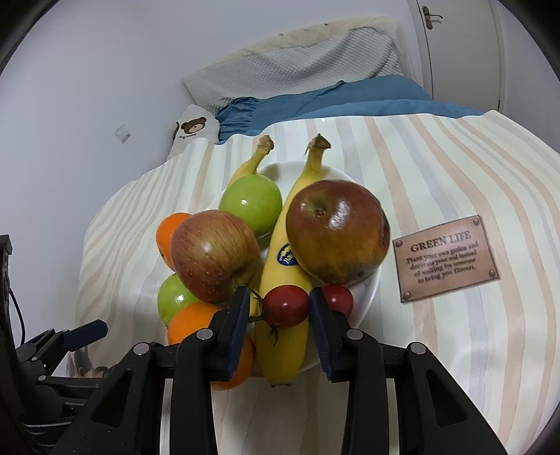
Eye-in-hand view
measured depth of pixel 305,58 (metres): 0.91
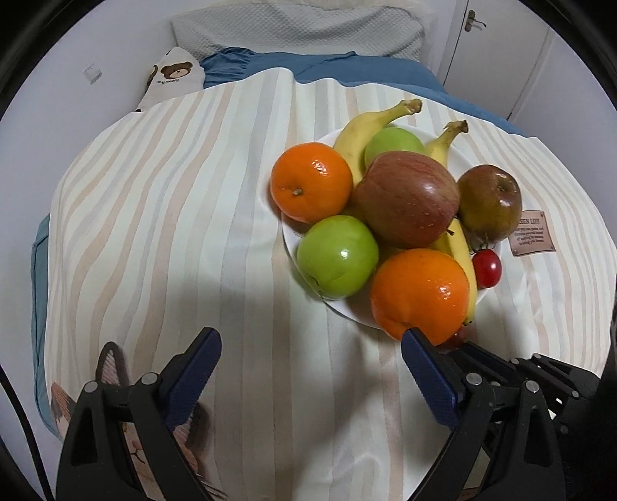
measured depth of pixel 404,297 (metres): 0.11
